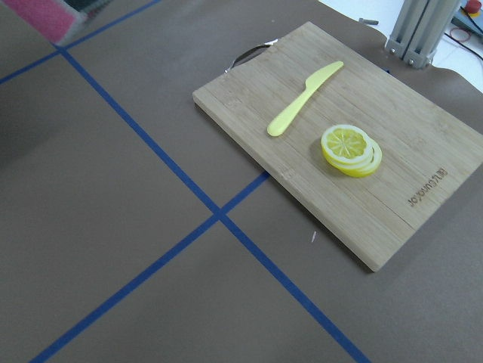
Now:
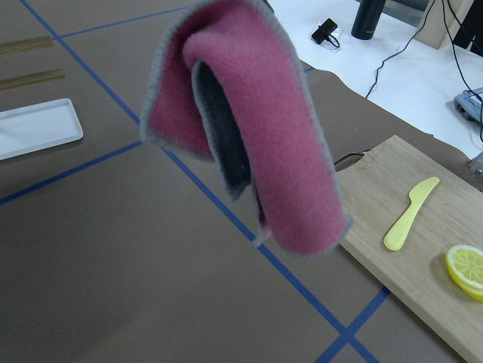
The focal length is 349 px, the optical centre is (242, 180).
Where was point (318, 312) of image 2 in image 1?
[196, 197]
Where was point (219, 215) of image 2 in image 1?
[116, 119]
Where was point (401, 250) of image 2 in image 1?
[284, 135]
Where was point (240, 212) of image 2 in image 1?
[137, 114]
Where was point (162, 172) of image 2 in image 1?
[66, 83]
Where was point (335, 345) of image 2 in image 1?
[207, 222]
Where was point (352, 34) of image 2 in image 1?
out of view
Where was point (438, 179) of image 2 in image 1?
[341, 63]
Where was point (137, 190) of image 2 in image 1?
[40, 103]
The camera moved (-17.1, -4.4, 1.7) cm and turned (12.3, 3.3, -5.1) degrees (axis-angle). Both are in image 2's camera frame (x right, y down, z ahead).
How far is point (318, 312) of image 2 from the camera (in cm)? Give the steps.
In image 1: (196, 197)
Lens distortion: small
Without the rotation = (196, 197) rotated by (-12.3, -3.3, 5.1) degrees = (169, 269)
Parallax in x = 169 - 318 = -149 px
Pixels from centre = 169 - 242 = -73 px
Depth = (focal length * move right - pixels from centre * move ahead) / parallax = (349 * (-17.1) - (-73) * 1.7) / (-149) = (-5967.9 - (-124.1)) / (-149) = -5843.8 / (-149) = 39.2 cm
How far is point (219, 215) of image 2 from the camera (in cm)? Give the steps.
In image 1: (116, 119)
Lens distortion: small
Without the rotation = (116, 119) rotated by (-12.3, -3.3, 5.1) degrees = (98, 182)
Parallax in x = 98 - 219 = -121 px
Pixels from centre = 98 - 242 = -144 px
Depth = (focal length * move right - pixels from centre * move ahead) / parallax = (349 * (-17.1) - (-144) * 1.7) / (-121) = (-5967.9 - (-244.8)) / (-121) = -5723.1 / (-121) = 47.3 cm
